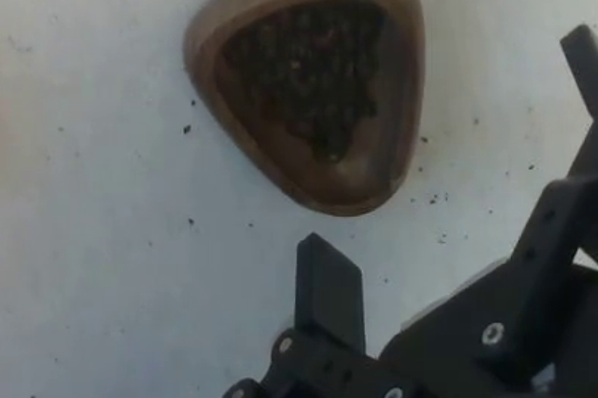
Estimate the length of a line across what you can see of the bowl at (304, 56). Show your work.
Actual span ≈ 7.3 cm
Edges: (195, 84), (423, 84)
Span in the image = 423 - 195 = 228 px
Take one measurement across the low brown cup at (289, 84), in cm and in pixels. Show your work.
Actual span ≈ 7.3 cm
Edges: (195, 84), (423, 84)
Span in the image = 423 - 195 = 228 px
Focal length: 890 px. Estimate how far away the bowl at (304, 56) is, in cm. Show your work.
Distance from the camera = focal length · actual span / span in the image = 890 · 7.3 / 228 = 28.5 cm
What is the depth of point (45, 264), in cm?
35.9
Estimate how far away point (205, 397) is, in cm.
41.4
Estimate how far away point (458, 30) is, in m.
0.303
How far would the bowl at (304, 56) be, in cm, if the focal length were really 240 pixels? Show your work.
Distance from the camera = focal length · actual span / span in the image = 240 · 7.3 / 228 = 7.7 cm
